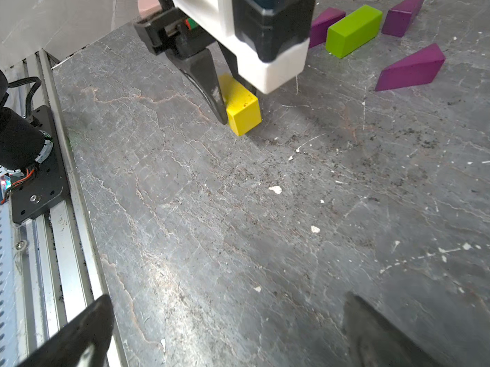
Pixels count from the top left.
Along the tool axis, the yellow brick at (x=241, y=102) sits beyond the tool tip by 16.3 cm.
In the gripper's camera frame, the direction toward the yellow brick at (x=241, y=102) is up.
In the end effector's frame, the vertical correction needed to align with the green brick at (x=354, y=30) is 10.6 cm up.
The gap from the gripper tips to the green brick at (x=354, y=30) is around 32.2 cm.
